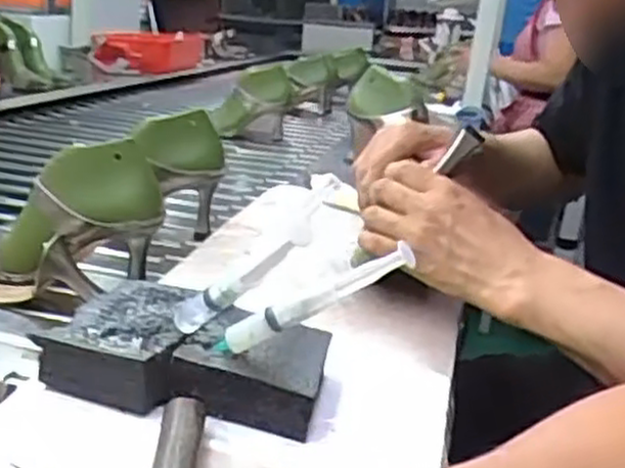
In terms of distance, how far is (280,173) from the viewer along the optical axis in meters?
1.39

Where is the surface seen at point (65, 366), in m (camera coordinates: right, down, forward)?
(-0.147, 0.079, 0.458)

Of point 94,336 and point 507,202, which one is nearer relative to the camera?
point 94,336

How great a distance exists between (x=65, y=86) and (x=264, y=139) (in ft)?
1.88

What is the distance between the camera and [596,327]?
1.947 feet

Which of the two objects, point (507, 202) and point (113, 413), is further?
point (507, 202)

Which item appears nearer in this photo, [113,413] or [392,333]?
[113,413]

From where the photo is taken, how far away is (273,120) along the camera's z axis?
5.733 feet

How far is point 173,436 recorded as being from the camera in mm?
402

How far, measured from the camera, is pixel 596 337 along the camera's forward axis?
0.59 metres

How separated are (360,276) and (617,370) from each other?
25.6 cm

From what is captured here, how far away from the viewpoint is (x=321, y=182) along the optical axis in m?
1.04

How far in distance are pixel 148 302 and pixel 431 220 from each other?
23.8 centimetres

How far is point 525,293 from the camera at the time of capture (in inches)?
24.14

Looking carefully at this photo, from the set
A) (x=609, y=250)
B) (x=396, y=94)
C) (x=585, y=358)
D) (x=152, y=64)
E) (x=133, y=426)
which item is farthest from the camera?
(x=152, y=64)

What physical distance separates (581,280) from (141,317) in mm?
318

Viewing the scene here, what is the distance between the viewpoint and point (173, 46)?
102.86 inches

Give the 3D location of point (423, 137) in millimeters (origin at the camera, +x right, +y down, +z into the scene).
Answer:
(105, -92, 785)

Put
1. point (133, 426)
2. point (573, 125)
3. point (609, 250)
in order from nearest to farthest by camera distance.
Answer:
point (133, 426)
point (609, 250)
point (573, 125)

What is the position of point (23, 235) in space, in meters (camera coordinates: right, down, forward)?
(-0.272, 0.001, 0.724)

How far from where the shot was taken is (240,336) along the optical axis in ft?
1.54

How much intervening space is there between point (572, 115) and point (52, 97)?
4.361 feet
